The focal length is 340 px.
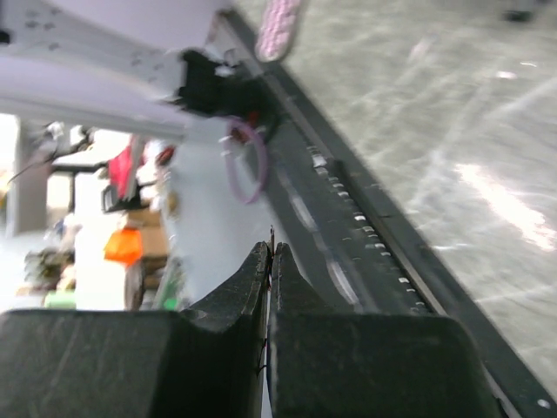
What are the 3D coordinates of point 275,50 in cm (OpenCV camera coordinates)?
(-1.4, -23.0, 50.0)

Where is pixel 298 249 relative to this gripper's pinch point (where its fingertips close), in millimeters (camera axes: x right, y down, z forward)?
(23, 36, 295)

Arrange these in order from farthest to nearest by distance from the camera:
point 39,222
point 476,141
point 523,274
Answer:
point 39,222 > point 476,141 > point 523,274

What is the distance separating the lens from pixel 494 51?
25.9 centimetres

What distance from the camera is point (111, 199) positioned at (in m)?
1.764

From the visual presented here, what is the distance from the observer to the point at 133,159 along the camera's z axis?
1.373m

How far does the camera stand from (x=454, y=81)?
0.285m

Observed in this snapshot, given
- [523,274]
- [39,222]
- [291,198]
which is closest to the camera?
[523,274]

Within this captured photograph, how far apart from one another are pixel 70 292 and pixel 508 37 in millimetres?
2680

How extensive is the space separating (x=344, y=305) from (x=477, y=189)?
0.182m

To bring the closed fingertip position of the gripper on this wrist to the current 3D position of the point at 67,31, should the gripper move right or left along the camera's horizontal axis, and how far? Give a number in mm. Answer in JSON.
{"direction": "left", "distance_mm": 217}

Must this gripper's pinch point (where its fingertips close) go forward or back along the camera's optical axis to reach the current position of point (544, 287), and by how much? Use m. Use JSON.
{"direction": "forward", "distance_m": 0.075}

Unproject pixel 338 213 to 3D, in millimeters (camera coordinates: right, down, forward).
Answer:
(60, 8, 392)

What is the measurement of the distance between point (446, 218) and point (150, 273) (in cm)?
220.3

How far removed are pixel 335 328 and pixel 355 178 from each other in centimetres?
35.6

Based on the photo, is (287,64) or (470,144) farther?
(287,64)

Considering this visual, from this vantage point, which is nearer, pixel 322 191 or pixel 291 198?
pixel 322 191

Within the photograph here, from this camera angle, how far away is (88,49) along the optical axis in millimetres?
363

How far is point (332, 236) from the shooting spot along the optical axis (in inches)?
15.56

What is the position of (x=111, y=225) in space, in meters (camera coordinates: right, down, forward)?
(-1.346, 0.146, 2.641)

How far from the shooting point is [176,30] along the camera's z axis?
2.383ft

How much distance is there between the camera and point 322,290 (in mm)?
401

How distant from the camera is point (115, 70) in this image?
0.393m

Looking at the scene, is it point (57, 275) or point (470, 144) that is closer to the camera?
point (470, 144)

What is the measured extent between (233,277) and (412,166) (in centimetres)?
25.7

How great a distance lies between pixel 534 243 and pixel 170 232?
2.836 ft

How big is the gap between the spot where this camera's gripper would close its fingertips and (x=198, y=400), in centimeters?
10.6
